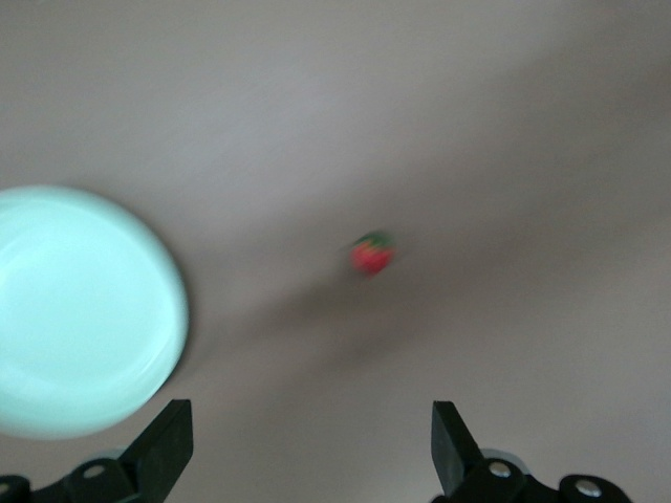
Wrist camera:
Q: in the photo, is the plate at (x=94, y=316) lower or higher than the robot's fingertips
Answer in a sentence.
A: The plate at (x=94, y=316) is higher in the photo.
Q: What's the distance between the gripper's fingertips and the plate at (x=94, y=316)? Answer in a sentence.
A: It's 26.4 cm.
